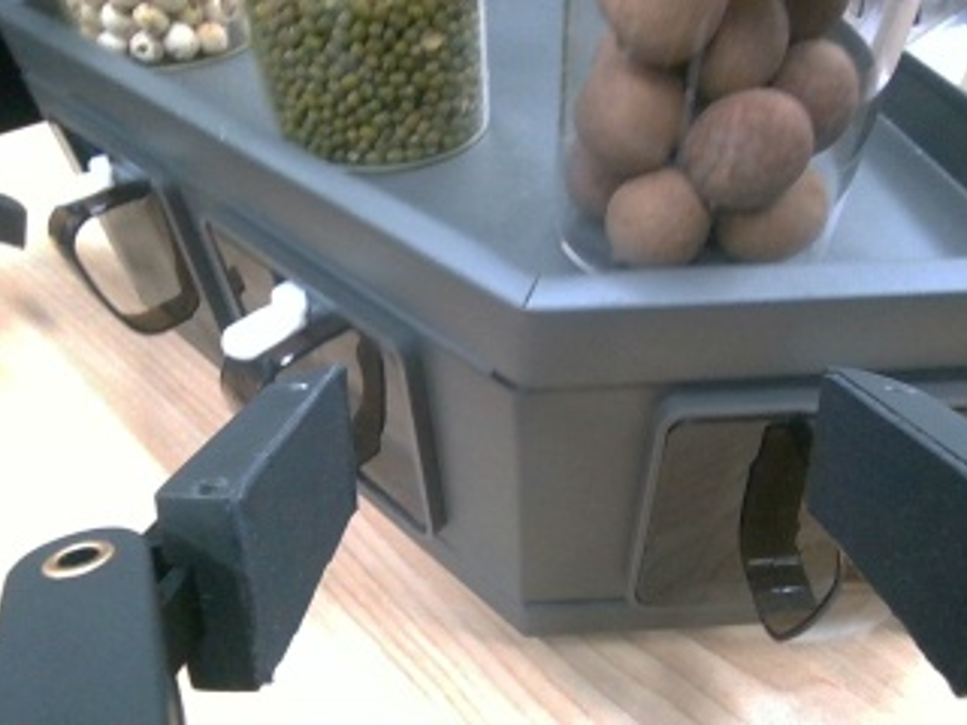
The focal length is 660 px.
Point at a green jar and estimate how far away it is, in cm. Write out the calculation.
Location: (370, 61)
Opposite edges: (270, 84), (485, 84)
Apparent size = 485 - 270 = 215 px
Real size ≈ 5.8 cm
Distance = focal length × real size / apparent size = 660 × 5.8 / 215 = 17.8 cm
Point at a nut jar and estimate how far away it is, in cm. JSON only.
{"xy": [723, 89], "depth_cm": 11.2}
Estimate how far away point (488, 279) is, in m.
0.115
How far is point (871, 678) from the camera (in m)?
0.201
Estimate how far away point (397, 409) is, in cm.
17.0
